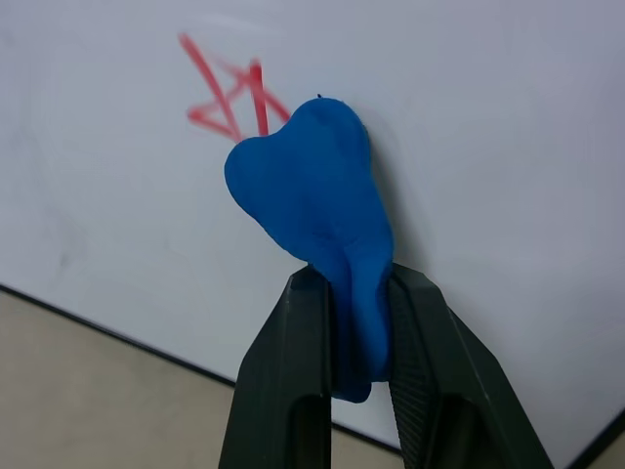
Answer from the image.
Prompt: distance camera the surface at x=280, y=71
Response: Close to 10.6 cm.

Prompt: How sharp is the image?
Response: The image is somewhat soft and blurry, especially in the background.

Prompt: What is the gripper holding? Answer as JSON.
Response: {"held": "soft-looking blue object"}

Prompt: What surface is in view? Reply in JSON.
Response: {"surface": "white board with a dark edge"}

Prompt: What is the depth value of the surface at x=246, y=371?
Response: Estimated at 6.6 cm.

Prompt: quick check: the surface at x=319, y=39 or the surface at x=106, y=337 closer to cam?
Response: The surface at x=319, y=39, I think.

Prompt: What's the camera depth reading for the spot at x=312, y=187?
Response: 9.5 cm, roughly.

